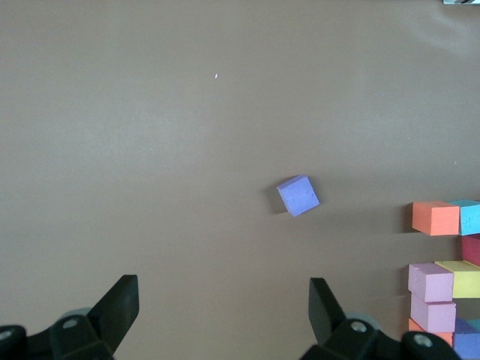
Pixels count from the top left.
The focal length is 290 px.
Is the target, the purple cube at 297,193, left or right of where the fingers are?
right

Would a 10 inches advance of the TCP along its approach vector fall short of the purple cube at 297,193? Answer yes or no.
yes

